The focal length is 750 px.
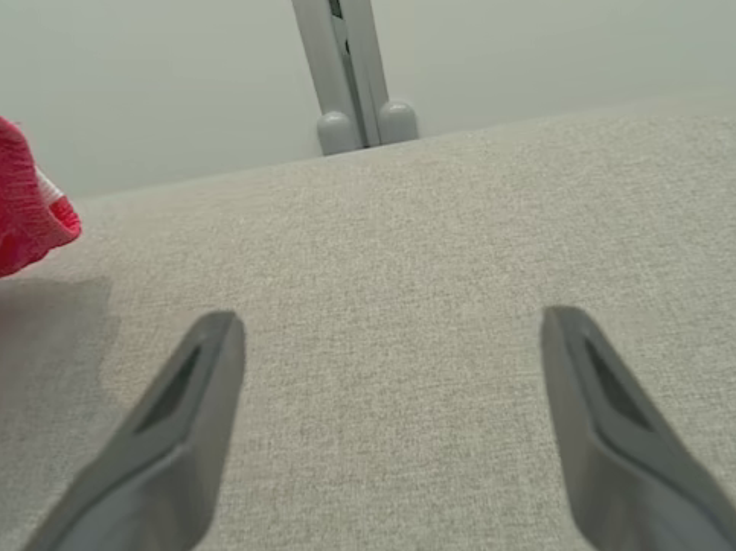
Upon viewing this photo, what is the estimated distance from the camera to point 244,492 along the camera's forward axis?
0.262 metres

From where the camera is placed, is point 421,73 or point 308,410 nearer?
point 308,410

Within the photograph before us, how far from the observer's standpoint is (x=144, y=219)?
44.7 cm

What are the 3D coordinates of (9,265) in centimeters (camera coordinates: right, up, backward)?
(-16.4, 0.5, -34.2)

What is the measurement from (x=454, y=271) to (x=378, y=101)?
0.527 metres

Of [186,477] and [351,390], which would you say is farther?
[351,390]

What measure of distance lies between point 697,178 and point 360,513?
0.239 m

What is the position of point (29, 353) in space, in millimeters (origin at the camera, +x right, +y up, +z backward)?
(-157, -37, -349)

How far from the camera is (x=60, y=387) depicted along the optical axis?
32.4cm

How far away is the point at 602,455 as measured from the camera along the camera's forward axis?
8.3 centimetres

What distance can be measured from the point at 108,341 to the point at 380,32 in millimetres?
539

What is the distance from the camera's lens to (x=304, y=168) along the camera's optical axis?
0.481m

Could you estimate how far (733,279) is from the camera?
0.987 ft

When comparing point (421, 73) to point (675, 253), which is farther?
point (421, 73)

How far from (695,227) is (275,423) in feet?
0.666

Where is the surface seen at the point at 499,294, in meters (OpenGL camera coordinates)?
(0.056, -0.008, -0.320)

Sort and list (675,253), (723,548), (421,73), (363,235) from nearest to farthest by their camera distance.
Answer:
(723,548)
(675,253)
(363,235)
(421,73)

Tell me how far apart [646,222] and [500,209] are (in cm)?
6.9

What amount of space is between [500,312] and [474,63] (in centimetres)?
54.8

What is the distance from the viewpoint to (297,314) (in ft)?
1.097

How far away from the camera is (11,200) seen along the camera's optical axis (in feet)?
1.003

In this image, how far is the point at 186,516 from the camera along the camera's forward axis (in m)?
0.082

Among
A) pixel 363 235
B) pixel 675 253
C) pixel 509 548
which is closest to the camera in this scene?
pixel 509 548
